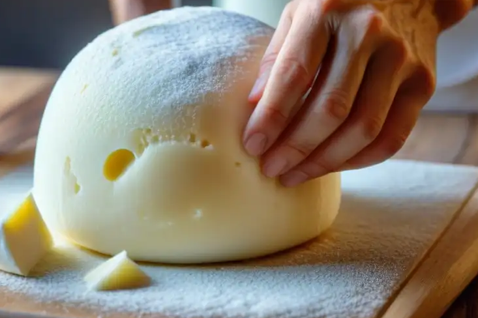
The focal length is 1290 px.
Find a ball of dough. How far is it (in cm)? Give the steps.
Position in the image: (169, 146)
Edge pixels: (68, 66), (295, 245)
Size in the image = sqrt((295 - 68)**2 + (245 - 66)**2) = 289 px
True size ~ 19.2 cm
Distance = focal length * true size / size in the image = 1290 * 19.2 / 289 = 85.7 cm
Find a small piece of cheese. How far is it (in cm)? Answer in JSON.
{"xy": [17, 240], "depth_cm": 83.4}
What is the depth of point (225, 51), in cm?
88.4
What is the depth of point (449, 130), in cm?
119.0
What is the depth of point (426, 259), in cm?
85.3
